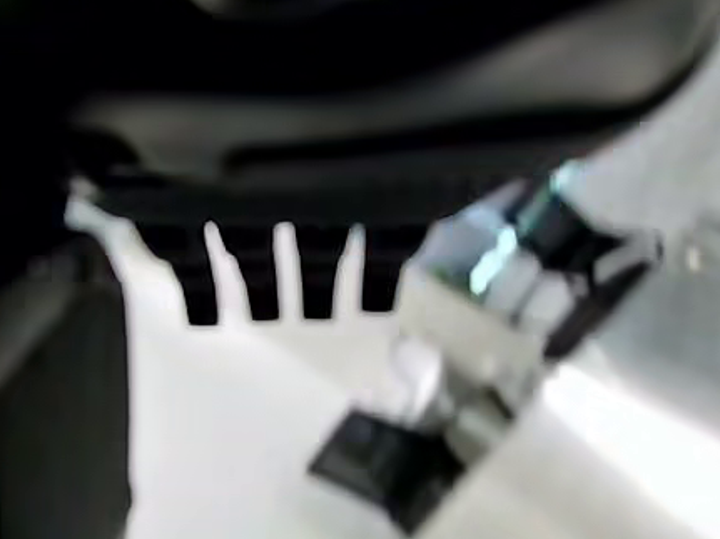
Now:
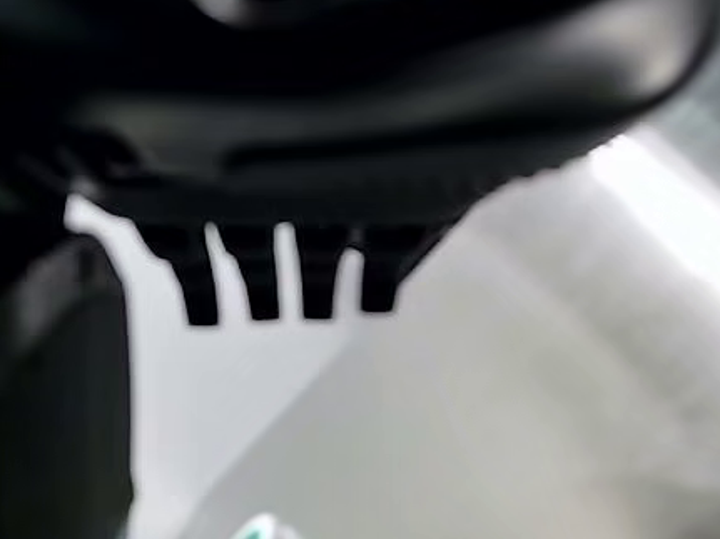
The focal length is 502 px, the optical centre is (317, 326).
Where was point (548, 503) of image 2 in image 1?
out of view
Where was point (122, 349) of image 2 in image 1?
on the gripper
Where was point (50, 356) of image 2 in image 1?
on the gripper
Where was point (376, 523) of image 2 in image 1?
out of view
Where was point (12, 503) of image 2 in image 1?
on the gripper
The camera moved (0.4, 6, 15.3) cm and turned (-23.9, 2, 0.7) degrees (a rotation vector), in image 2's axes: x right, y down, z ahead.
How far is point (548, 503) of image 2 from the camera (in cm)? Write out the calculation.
Match in image 1: out of view, so can't triangulate
Depth by eye ≈ 23.6 cm
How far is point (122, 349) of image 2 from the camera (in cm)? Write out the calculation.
Match in image 1: it moves with the camera, so can't triangulate
Depth by eye ≈ 7.3 cm
